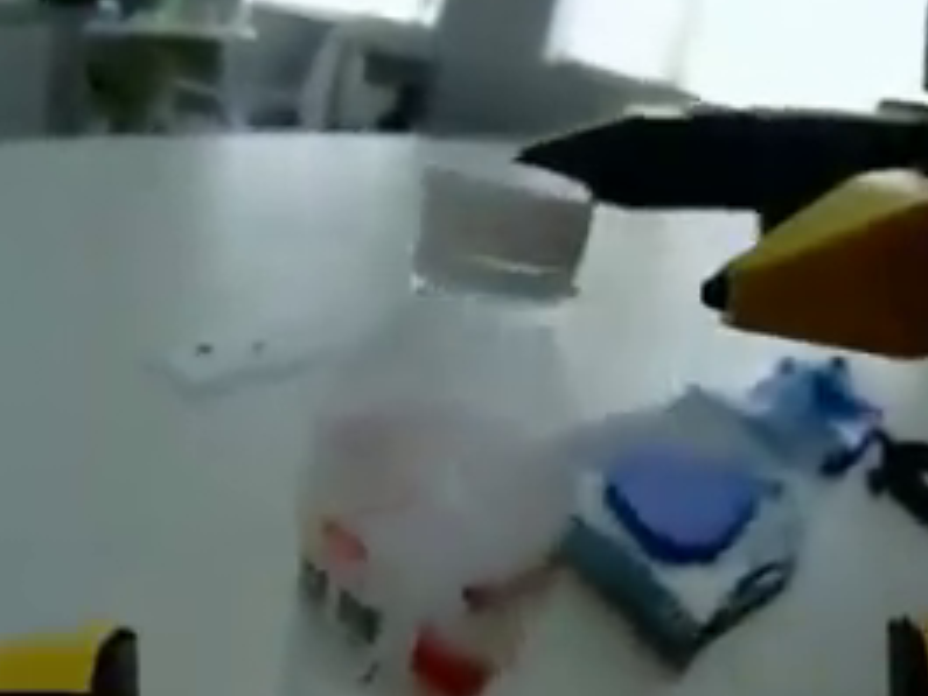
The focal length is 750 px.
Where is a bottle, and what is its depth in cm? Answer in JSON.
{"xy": [439, 473], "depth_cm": 13.5}
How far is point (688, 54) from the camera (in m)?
2.541
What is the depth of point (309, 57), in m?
2.917
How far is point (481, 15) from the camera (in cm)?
304.5
